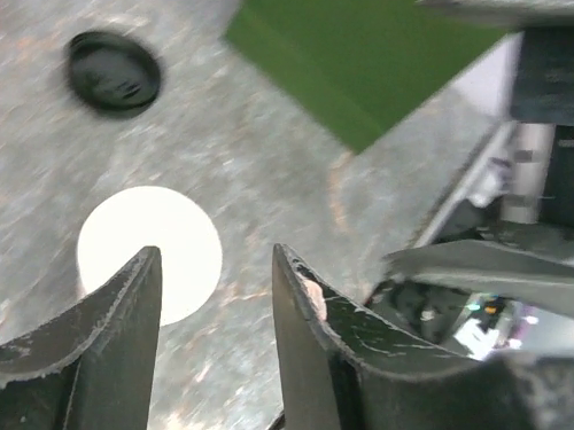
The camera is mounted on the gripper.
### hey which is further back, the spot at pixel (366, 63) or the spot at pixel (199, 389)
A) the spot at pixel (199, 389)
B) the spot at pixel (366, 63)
B

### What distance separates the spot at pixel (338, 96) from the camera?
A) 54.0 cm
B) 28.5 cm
A

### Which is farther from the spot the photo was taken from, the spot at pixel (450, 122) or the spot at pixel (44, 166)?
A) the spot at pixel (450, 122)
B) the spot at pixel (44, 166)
A

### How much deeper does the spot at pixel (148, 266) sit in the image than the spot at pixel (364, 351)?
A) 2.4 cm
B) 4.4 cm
B

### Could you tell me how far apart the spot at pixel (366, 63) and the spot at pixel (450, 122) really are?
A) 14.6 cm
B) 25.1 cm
B

